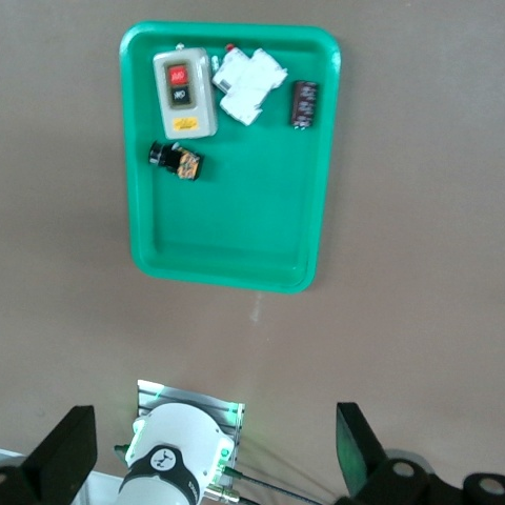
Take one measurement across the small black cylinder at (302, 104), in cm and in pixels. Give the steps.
Real span ≈ 5.3 cm
Endpoints: (300, 128), (306, 81)
Span in pixels = √((306 − 300)² + (128 − 81)²) = 47 px
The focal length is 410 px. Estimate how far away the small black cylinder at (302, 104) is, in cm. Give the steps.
Distance = focal length × real span / span in pixels = 410 × 5.3 / 47 = 46.2 cm
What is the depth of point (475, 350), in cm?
59.1
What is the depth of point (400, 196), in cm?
52.6
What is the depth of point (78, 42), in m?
0.520
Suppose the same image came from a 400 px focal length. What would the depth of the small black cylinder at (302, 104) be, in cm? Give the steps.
Distance = focal length × real span / span in pixels = 400 × 5.3 / 47 = 45.1 cm
